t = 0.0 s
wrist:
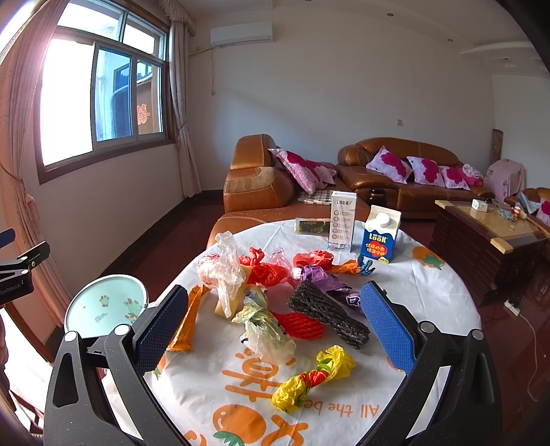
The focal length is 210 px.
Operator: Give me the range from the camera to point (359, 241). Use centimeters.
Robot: 50
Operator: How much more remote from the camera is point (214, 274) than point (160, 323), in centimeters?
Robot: 20
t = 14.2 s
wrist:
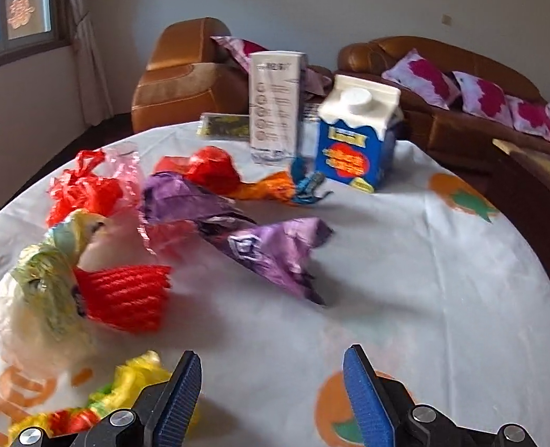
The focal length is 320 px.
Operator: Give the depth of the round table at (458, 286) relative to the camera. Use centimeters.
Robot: 21
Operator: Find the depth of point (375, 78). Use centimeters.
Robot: 198
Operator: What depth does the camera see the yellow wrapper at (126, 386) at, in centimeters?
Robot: 11
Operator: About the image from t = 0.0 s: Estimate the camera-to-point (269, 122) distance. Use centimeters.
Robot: 250
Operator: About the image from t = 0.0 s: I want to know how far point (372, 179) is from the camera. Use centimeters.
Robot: 182
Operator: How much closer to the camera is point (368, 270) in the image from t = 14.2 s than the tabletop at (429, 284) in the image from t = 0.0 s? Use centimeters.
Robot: 9
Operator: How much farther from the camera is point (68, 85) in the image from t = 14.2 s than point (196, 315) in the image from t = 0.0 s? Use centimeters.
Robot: 162
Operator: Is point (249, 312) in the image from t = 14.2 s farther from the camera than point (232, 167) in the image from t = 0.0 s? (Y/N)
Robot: N.
